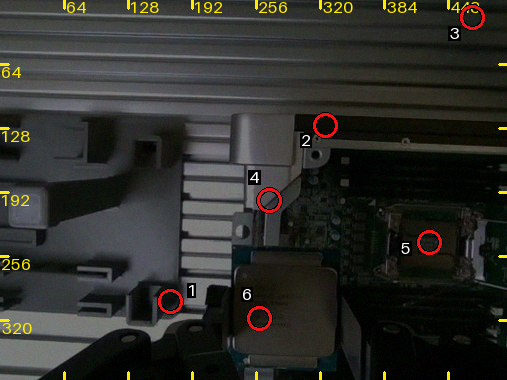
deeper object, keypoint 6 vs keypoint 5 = keypoint 5
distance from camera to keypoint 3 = 0.368 metres
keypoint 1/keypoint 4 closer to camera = keypoint 4
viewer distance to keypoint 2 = 0.212 metres
